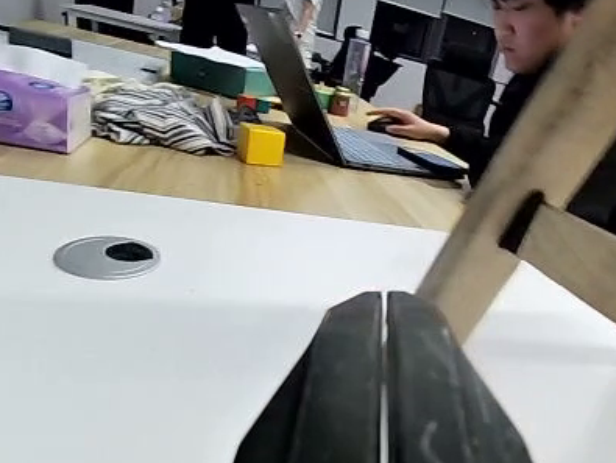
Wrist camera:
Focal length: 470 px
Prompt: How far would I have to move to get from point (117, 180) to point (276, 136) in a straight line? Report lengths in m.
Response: 0.211

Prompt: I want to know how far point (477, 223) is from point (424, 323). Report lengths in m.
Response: 0.102

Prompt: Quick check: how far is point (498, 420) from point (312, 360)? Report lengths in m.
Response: 0.027

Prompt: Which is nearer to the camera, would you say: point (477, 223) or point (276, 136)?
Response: point (477, 223)

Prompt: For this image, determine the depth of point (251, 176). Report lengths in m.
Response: 0.564

